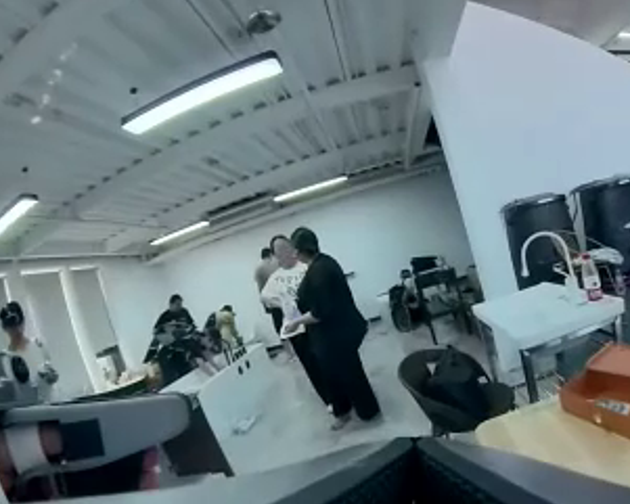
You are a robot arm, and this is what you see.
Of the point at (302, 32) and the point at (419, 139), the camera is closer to the point at (302, 32).
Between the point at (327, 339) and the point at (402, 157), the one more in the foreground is the point at (327, 339).
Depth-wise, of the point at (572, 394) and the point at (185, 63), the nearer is the point at (572, 394).
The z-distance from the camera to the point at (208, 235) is 5.49 m.
